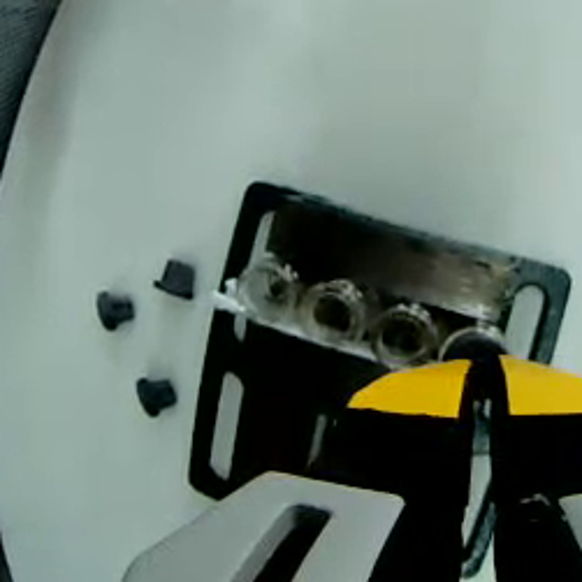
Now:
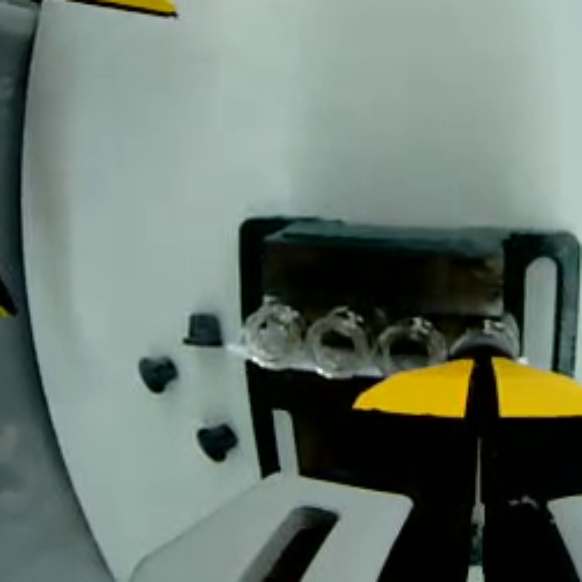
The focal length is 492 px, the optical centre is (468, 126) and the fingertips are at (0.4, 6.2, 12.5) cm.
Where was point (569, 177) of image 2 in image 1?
[567, 218]
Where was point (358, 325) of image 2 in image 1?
[357, 299]
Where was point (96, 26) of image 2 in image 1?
out of view
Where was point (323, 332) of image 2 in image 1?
[321, 298]
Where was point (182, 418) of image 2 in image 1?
[125, 363]
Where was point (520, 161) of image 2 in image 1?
[521, 193]
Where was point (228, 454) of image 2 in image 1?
[162, 411]
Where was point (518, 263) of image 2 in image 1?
[513, 283]
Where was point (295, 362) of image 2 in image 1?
[282, 324]
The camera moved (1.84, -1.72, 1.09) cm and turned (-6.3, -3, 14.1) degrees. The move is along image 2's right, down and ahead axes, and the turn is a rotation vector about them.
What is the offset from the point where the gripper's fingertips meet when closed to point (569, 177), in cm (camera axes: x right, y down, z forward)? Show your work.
Same point in image 1: (567, 218)
Lens distortion: small
Without the rotation = (567, 218) rotated by (6.3, 3, -14.1) degrees = (606, 134)
Parallax in y = 134 − 177 = -43 px
Pixels from centre = 134 − 126 = 8 px
Depth = (focal length × move down − pixels from centre × move ahead) ÷ parallax = (492 × (-1.72) − 8 × 1.09) ÷ (-43) = (-846.24 − 8.72) ÷ (-43) = -854.96 ÷ (-43) = 19.9 cm
Right of the camera = (x − centre x) × depth ÷ focal length = (569 − 468) × 19.9 ÷ 492 = 4.1 cm
Down from the camera = (y − centre y) × depth ÷ focal length = (177 − 126) × 19.9 ÷ 492 = 2.1 cm
From the fingertips = (right, down, depth) − fingertips = (4.1, 2.1, 19.9) − (0.4, 6.2, 12.5) = (3.7, -4.1, 7.4) cm
Would closing now pinch that exact spot? no
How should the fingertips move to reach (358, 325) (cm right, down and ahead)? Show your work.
Same point in image 1: (357, 299)
Lens distortion: significant, but it mostly cancels in the depth
Without the rotation = (357, 299) rotated by (6.3, 3, -14.1) degrees = (424, 257)
Parallax in y = 257 − 325 = -68 px
Pixels from centre = 257 − 126 = 131 px
Depth = (focal length × move down − pixels from centre × move ahead) ÷ parallax = (492 × (-1.72) − 131 × 1.09) ÷ (-68) = (-846.24 − 142.79) ÷ (-68) = -989.03 ÷ (-68) = 14.5 cm
Right of the camera ≈ -3.5 cm
Down from the camera ≈ 6.4 cm
From the fingertips = (right, down, depth) − fingertips = (-3.5, 6.4, 14.5) − (0.4, 6.2, 12.5) = (-3.9, 0.2, 2.0) cm
Would closing now pinch that exact spot? no
